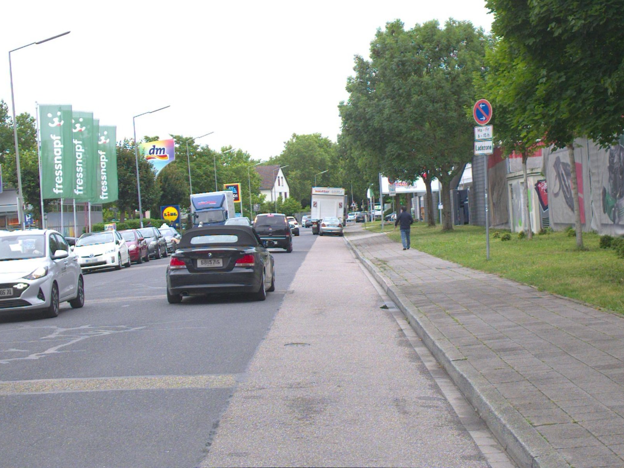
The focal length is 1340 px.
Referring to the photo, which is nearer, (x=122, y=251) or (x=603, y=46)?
(x=603, y=46)

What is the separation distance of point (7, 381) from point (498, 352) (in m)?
4.71

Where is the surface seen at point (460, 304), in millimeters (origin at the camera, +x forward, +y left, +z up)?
(19382, -2158, -1021)

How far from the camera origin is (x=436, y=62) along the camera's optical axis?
205 ft

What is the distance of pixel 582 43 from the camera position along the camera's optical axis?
20.6 metres

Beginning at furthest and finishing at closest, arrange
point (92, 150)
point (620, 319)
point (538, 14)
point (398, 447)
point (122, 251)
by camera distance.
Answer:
point (92, 150), point (122, 251), point (538, 14), point (620, 319), point (398, 447)

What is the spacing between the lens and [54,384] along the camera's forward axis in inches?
479

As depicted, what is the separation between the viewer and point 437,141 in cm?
6178

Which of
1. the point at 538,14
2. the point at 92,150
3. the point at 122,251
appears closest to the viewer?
the point at 538,14

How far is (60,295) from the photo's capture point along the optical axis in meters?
21.9

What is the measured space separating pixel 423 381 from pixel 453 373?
57 centimetres

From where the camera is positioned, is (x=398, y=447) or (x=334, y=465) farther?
(x=398, y=447)

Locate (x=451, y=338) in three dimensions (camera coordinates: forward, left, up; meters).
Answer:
(14.69, -1.53, -1.14)

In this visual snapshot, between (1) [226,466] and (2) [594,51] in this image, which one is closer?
(1) [226,466]

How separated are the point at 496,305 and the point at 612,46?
407cm

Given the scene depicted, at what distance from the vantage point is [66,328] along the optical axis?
1916 cm

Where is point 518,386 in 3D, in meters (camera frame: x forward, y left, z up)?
(10.56, -1.63, -1.20)

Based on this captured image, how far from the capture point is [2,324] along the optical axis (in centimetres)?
2141

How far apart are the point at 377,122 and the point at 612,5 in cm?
4507

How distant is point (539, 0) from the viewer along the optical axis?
20.4 m

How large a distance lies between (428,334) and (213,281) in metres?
6.48

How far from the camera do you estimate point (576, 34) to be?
64.7ft

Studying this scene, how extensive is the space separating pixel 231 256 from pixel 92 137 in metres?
39.3
